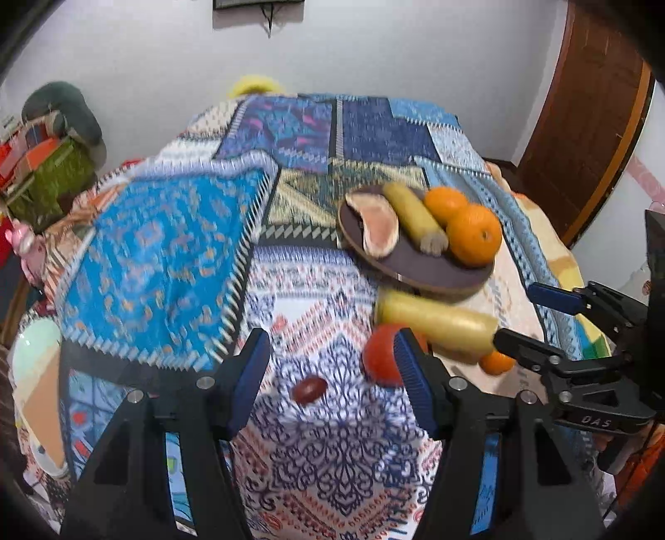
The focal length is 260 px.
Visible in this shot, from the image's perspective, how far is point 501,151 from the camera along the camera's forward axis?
1.65 m

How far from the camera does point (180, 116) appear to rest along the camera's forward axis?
93.4cm

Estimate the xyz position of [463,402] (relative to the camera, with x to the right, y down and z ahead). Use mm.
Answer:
(39, 41, 63)

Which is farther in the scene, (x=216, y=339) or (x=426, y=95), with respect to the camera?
(x=426, y=95)

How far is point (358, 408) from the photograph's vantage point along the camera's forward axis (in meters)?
0.17

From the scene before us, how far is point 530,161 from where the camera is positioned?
1532 millimetres

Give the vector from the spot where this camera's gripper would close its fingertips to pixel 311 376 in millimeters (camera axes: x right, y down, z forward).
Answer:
(-16, 48, 54)

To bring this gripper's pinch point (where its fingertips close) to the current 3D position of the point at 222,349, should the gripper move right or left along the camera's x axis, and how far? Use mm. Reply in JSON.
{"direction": "left", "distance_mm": 82}

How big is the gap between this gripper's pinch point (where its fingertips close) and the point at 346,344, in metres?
0.08

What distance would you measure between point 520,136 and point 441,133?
191.0cm

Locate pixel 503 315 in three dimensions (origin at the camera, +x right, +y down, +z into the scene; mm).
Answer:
(188, 52, 235)

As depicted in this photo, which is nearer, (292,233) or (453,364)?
(453,364)

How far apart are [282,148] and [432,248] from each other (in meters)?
0.28

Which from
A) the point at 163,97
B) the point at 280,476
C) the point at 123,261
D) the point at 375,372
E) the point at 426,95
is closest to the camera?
the point at 280,476

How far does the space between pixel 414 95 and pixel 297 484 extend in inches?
64.02

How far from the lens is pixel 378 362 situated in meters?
0.17

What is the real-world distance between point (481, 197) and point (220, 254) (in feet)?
1.30

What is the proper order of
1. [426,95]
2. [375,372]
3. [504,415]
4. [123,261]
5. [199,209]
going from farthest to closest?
[426,95], [199,209], [123,261], [375,372], [504,415]

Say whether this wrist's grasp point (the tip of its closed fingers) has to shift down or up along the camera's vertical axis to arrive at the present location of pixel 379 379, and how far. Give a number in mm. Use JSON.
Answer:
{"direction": "down", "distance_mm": 44}

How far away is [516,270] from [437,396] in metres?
0.30

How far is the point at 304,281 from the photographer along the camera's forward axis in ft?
0.77

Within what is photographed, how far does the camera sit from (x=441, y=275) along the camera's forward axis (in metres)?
0.25

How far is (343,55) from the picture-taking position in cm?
93.1

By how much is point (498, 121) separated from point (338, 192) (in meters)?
1.92

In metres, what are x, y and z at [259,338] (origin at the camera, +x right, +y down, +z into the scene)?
(-0.032, 0.030, 0.104)

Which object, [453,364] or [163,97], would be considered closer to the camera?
[453,364]

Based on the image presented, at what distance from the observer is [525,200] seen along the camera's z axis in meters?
0.38
